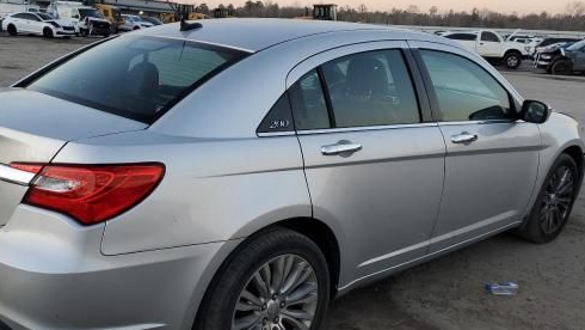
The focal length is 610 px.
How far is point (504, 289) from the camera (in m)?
4.105
